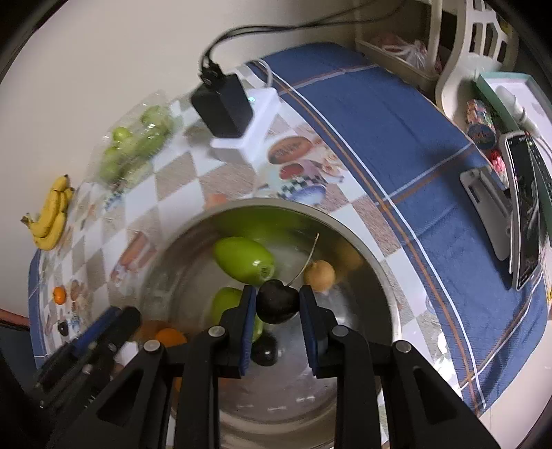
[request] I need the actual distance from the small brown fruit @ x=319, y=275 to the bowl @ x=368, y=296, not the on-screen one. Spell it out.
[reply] Four centimetres
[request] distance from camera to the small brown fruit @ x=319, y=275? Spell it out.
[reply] Sixteen centimetres
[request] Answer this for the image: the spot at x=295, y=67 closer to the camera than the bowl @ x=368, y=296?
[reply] No
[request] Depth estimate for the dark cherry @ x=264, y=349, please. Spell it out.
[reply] Fifteen centimetres
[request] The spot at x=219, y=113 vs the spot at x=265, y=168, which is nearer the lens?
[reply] The spot at x=219, y=113
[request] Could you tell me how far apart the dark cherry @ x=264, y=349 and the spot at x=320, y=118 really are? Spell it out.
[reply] Twenty-six centimetres
